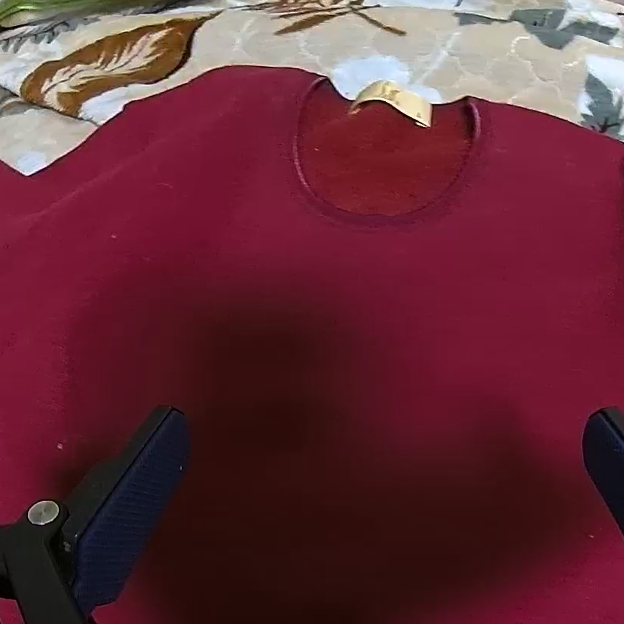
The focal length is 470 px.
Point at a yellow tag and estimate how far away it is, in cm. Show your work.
Location: (402, 100)
Opposite edges: (358, 94), (432, 108)
Span in pixels = sqrt((432 - 358)^2 + (108 - 94)^2) = 75 px
True span ≈ 4.1 cm
Distance = focal length * true span / span in pixels = 470 * 4.1 / 75 = 25.7 cm
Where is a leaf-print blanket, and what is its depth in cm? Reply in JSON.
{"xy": [326, 14], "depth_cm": 27.6}
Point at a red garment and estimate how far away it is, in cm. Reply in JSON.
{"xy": [385, 536], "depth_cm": 13.1}
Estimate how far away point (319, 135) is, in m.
0.227
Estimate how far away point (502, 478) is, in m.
0.139
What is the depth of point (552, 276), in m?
0.178
